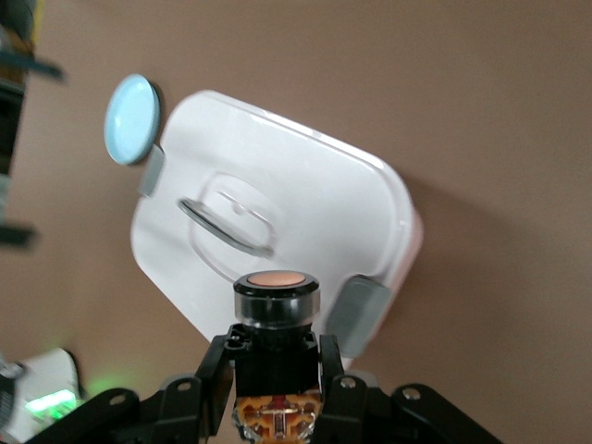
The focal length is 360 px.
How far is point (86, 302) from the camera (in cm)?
82.6
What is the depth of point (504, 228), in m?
0.36
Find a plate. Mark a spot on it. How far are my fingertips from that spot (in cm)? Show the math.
Where the fingertips would meet: at (274, 353), depth ≈ 16.4 cm
Plate: at (132, 119), depth ≈ 76.1 cm
Ahead = object depth − fingertip depth = 76.1 − 16.4 = 59.7 cm
Right of the fingertips ≈ -34.3 cm
Down from the fingertips ≈ -28.2 cm
Distance = √(ahead² + right² + down²) = √(59.7² + (-34.3)² + (-28.2)²) = 74.4 cm
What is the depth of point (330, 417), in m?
0.09
